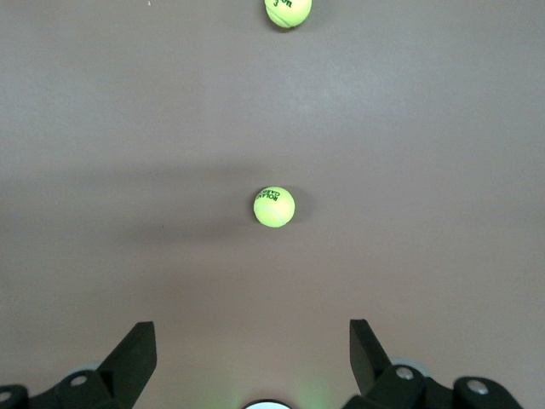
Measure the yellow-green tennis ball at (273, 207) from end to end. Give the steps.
True span: about 6.7 cm
Edges: (254, 207), (295, 207)
Span in pixels = 295 - 254 = 41 px
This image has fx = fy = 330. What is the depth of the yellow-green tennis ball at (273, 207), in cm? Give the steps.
Distance from the camera = focal length * true span / span in pixels = 330 * 6.7 / 41 = 53.9 cm
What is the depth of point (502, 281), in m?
0.625
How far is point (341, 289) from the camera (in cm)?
63.0
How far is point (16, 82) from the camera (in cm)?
53.7
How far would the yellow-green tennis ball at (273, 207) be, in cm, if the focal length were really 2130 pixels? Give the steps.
Distance from the camera = focal length * true span / span in pixels = 2130 * 6.7 / 41 = 348.1 cm
